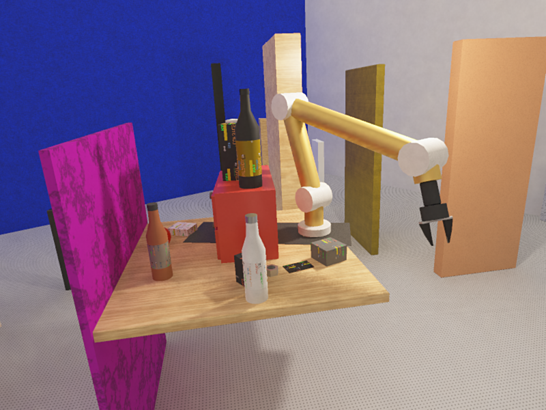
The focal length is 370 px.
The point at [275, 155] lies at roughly 2553 mm from the camera.
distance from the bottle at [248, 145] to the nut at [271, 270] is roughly 380 mm
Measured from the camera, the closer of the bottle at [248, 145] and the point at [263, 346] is the bottle at [248, 145].
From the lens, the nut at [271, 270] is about 1079 mm away.
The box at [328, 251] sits 1117 mm from the camera.
